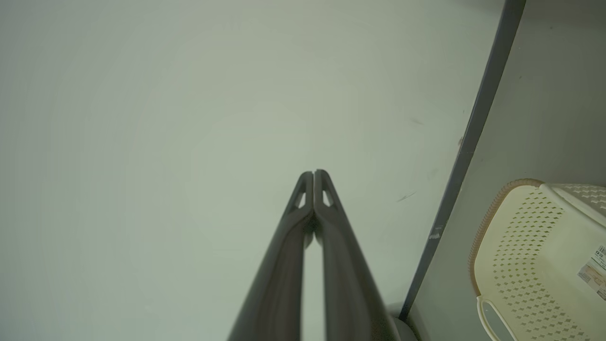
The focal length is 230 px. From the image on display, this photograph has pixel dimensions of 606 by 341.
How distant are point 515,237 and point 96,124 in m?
0.843

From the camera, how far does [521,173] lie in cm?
44.6

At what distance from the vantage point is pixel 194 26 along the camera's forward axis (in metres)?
0.394

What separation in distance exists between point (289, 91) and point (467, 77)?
1.325ft

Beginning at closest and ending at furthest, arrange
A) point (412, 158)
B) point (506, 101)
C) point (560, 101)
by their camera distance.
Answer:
point (560, 101), point (506, 101), point (412, 158)

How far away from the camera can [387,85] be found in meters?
0.505

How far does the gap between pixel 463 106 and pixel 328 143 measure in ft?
1.117

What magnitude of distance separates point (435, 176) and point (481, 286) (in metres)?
0.299

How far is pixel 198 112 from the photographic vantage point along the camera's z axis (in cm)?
46.4

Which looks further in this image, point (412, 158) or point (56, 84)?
point (412, 158)

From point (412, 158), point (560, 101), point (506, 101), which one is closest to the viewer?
point (560, 101)

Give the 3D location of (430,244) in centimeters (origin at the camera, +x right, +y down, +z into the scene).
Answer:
(41.7, 25.1, 75.7)

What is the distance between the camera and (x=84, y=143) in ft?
1.491

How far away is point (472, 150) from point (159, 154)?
73.1 cm

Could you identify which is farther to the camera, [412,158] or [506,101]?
[412,158]

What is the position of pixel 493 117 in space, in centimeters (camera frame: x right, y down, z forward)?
(41.7, -11.1, 50.0)

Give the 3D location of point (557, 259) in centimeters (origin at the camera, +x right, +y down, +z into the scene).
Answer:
(44.1, 15.9, 37.8)

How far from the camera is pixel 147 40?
0.393m

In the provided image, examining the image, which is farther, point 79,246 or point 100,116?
point 79,246

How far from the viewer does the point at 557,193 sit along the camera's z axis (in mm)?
297

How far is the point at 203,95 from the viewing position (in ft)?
1.474

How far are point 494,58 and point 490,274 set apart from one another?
0.450 m

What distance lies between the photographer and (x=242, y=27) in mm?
410
